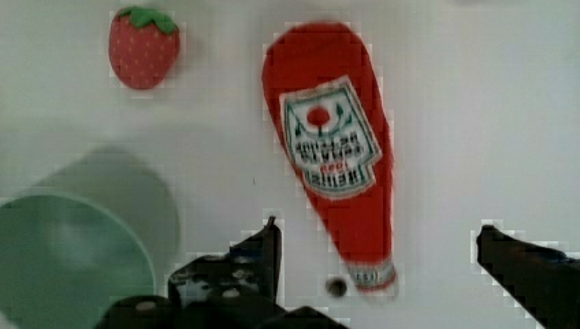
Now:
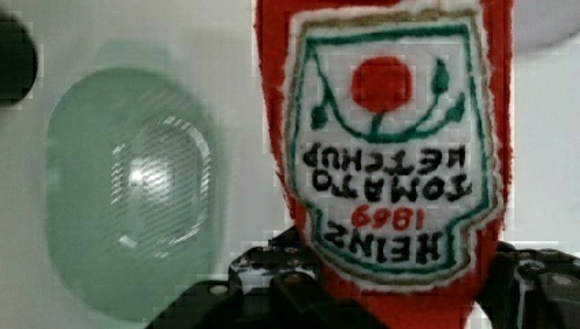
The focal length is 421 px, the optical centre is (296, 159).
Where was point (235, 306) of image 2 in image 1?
on the gripper
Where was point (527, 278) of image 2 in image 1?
on the gripper
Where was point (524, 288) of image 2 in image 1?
on the gripper
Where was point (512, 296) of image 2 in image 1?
on the gripper
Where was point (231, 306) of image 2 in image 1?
on the gripper
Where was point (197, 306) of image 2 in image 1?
on the gripper
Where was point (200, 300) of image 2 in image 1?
on the gripper
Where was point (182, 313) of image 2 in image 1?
on the gripper
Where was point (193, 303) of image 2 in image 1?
on the gripper
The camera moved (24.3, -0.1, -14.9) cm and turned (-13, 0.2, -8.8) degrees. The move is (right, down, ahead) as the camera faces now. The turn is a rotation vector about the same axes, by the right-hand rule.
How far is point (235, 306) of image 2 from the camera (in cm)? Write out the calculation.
Same point in image 1: it moves with the camera, so can't triangulate
Depth: about 10.1 cm
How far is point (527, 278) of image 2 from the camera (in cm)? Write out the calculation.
Same point in image 1: it moves with the camera, so can't triangulate
Depth: about 11.5 cm
